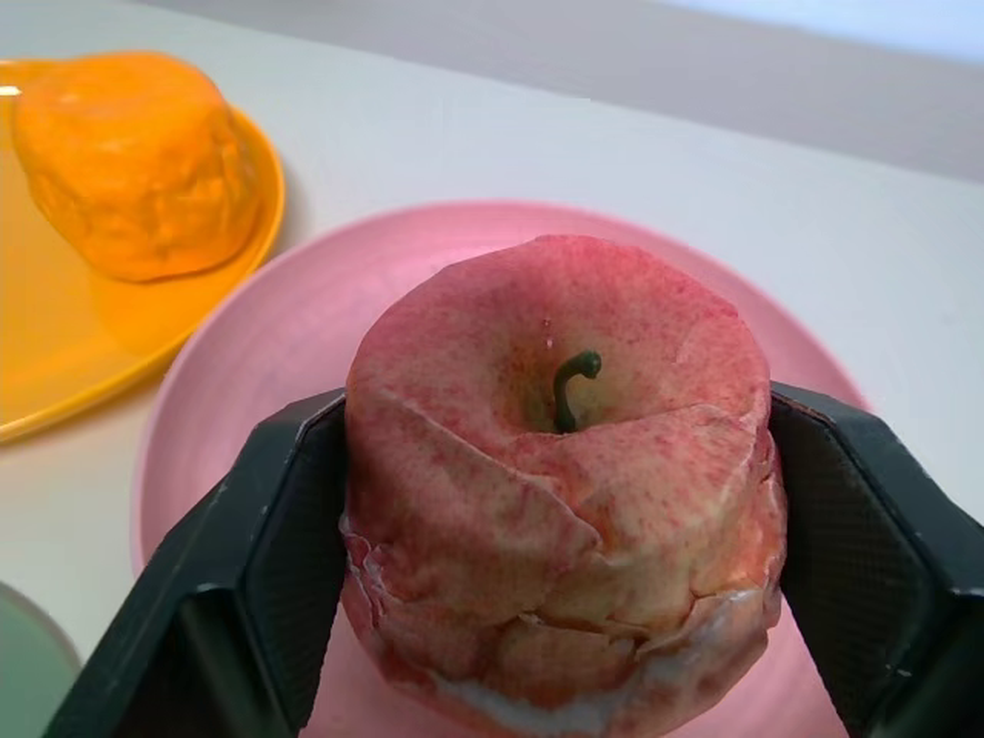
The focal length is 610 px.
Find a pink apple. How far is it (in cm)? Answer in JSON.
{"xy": [560, 492], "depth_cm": 6.8}
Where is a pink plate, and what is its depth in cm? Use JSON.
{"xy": [308, 325], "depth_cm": 19.5}
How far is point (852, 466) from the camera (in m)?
0.067
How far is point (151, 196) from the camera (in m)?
0.189
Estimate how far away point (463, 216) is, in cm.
23.4
